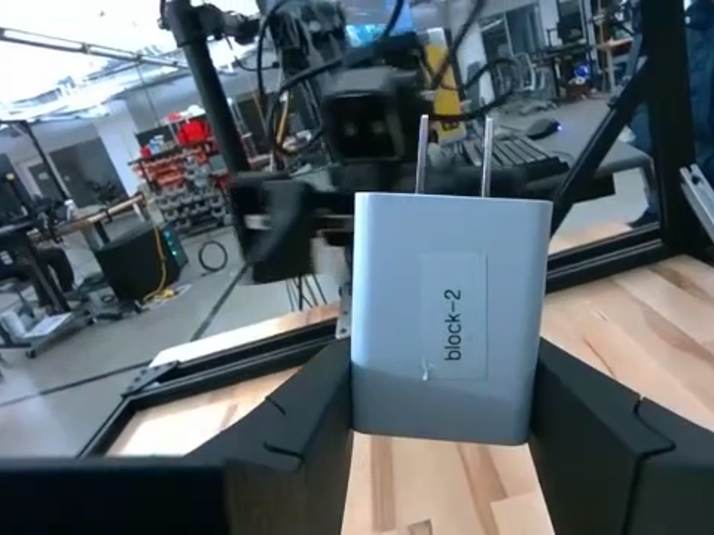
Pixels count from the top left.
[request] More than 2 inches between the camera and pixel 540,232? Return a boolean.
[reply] True
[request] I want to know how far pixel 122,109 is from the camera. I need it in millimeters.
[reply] 4981
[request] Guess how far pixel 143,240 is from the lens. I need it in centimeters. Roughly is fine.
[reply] 445
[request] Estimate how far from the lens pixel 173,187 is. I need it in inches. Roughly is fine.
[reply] 206
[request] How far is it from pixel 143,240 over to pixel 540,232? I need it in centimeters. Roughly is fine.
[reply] 478
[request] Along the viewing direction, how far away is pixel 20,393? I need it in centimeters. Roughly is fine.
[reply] 337
